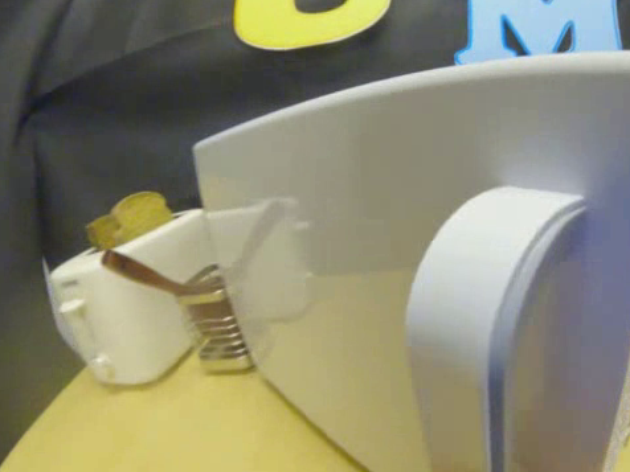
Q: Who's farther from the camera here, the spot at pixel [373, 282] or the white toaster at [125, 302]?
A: The white toaster at [125, 302].
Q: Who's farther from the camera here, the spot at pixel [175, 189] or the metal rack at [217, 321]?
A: The spot at pixel [175, 189].
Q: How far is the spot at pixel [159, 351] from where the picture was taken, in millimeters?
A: 486 mm.
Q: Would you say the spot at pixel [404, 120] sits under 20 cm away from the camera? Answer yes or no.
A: Yes.
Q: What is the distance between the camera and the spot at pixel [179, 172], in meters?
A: 0.828 m.
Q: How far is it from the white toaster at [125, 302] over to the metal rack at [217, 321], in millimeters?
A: 123 mm.
